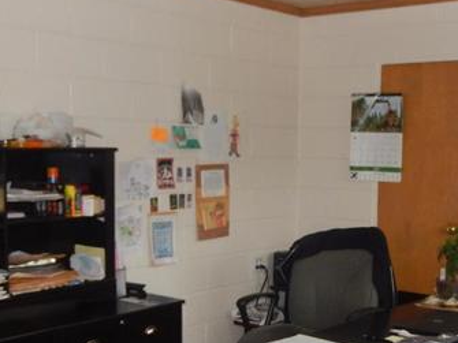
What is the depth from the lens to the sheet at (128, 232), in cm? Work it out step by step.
Edge pixels: (128, 203), (127, 261)
Physical size across the view ≈ 32.8 cm
Size in the image = √((128 - 127)² + (261 - 203)²) = 58 px
Focal length ≈ 760 px
Distance = focal length × physical size / size in the image = 760 × 32.8 / 58 = 429.8 cm
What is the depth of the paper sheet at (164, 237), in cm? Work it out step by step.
Edge pixels: (161, 215), (162, 264)
Physical size across the view ≈ 28.2 cm
Size in the image = √((162 - 161)² + (264 - 215)²) = 49 px
Distance = focal length × physical size / size in the image = 760 × 28.2 / 49 = 437.4 cm
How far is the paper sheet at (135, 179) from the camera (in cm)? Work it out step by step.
Edge pixels: (136, 157), (136, 201)
Physical size across the view ≈ 24.2 cm
Size in the image = 201 - 157 = 44 px
Distance = focal length × physical size / size in the image = 760 × 24.2 / 44 = 418.0 cm
